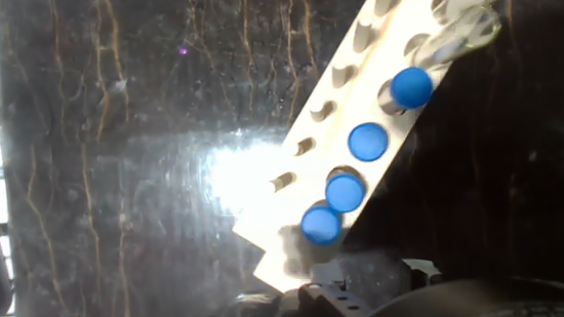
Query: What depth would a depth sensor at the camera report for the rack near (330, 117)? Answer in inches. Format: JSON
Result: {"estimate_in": 13.2}
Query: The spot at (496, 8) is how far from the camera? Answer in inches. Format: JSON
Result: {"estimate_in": 13.4}
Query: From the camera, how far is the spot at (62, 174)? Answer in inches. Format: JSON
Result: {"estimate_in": 14.3}
